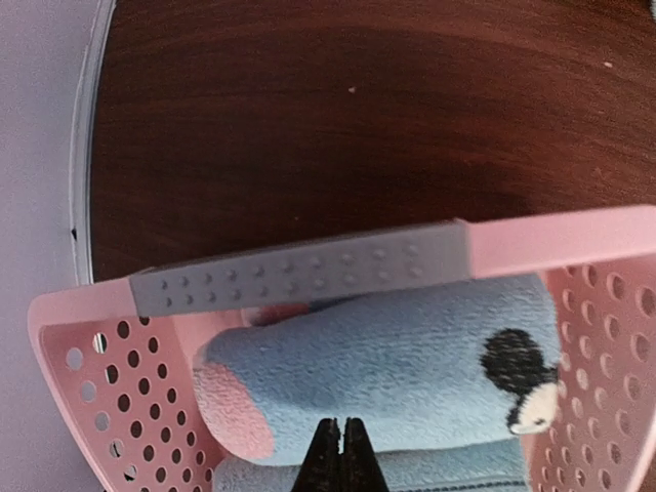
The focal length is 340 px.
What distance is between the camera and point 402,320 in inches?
3.99

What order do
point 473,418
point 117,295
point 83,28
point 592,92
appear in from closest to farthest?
point 117,295 → point 473,418 → point 592,92 → point 83,28

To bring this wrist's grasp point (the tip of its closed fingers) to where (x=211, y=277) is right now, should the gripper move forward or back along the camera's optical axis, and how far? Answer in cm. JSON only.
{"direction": "back", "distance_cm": 2.1}

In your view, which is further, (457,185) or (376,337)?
(457,185)

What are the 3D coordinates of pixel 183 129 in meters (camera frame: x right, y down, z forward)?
(-0.076, -0.063, 0.152)

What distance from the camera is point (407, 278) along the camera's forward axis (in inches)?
2.61

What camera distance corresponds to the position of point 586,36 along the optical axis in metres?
0.114

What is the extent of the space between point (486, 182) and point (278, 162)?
93mm

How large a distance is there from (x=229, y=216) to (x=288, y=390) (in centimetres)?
8.8

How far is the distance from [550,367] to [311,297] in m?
0.078

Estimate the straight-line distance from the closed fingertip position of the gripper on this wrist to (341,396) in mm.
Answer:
13

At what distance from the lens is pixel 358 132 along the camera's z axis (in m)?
0.142

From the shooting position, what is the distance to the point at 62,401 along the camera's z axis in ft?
0.309

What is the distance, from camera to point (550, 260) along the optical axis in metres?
0.062

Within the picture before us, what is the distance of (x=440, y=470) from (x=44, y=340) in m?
0.158

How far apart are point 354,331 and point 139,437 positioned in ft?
0.381

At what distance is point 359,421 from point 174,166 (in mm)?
144

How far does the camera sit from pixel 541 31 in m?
0.118

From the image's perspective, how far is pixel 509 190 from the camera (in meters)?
0.137

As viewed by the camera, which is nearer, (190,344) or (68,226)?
(190,344)

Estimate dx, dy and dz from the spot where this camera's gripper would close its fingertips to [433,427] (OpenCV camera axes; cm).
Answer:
(3.0, 0.3, 0.8)

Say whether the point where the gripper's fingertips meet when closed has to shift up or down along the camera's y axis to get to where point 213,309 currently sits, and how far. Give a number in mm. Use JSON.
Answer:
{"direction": "up", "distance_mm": 41}

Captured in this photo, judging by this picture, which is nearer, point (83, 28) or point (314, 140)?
point (314, 140)

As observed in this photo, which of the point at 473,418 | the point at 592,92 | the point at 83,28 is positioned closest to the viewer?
the point at 473,418

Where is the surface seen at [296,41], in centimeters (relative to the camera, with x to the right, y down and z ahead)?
(-1.8, -9.8, 13.7)

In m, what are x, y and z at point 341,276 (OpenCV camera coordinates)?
(0.001, 0.004, 0.068)

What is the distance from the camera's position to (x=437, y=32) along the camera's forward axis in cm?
12.7
